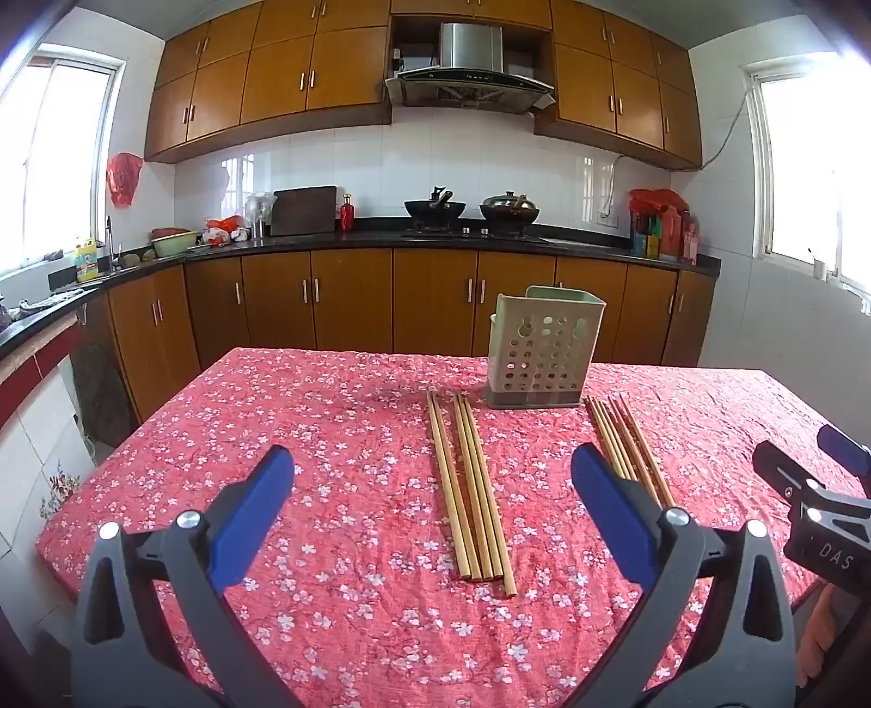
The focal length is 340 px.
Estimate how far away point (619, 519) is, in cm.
7.3
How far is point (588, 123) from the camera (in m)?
1.354
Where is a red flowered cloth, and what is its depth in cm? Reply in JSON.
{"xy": [352, 598], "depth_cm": 17.5}
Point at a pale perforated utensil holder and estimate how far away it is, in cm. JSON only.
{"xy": [543, 335], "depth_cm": 37.3}
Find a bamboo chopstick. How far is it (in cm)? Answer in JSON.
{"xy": [473, 426], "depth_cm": 36.6}
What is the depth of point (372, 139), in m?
1.695
